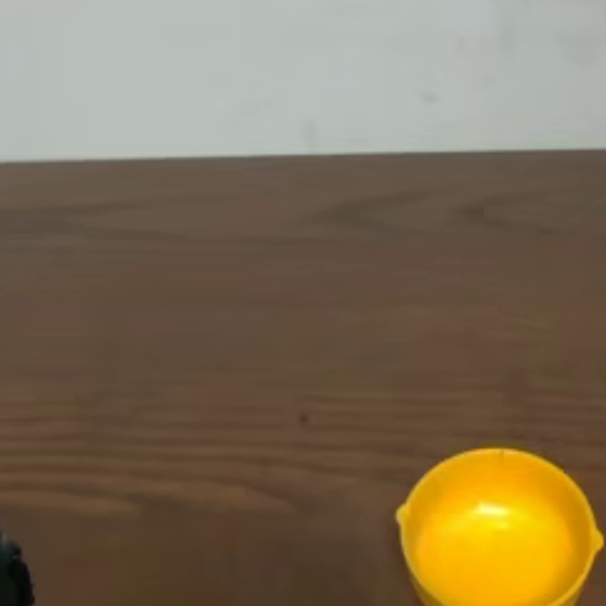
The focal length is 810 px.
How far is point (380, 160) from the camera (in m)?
0.606
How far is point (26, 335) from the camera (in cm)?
42.0
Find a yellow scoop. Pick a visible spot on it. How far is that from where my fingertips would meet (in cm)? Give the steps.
Where the fingertips would meet: at (401, 572), depth ≈ 9.5 cm
Yellow scoop: at (500, 537), depth ≈ 29.0 cm
Ahead = object depth − fingertip depth = 29.0 − 9.5 = 19.5 cm
Right of the fingertips ≈ 3.3 cm
Down from the fingertips ≈ 5.7 cm
Total distance = √(ahead² + right² + down²) = √(19.5² + 3.3² + 5.7²) = 20.6 cm
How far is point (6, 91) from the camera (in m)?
0.575
